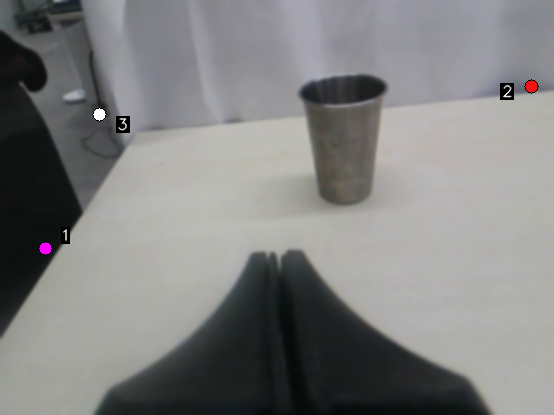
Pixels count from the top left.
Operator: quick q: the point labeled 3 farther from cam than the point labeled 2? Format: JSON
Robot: {"value": true}
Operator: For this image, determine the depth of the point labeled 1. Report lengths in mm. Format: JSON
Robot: {"value_mm": 526}
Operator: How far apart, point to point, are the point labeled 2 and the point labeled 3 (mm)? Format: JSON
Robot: {"value_mm": 2936}
